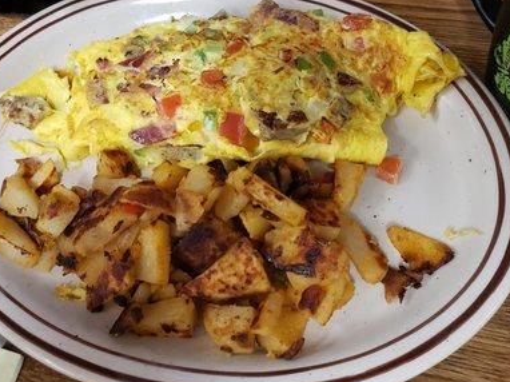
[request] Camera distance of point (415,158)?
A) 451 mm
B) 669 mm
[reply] A) 451 mm
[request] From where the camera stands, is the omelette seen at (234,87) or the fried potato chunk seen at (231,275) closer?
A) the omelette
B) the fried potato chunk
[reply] B) the fried potato chunk
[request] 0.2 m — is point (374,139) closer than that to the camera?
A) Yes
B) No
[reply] B) No
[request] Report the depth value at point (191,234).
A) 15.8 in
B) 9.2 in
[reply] A) 15.8 in
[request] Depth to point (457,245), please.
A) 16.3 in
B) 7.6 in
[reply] A) 16.3 in
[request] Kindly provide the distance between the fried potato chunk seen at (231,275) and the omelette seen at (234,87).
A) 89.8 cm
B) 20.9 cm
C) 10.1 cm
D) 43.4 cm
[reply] C) 10.1 cm
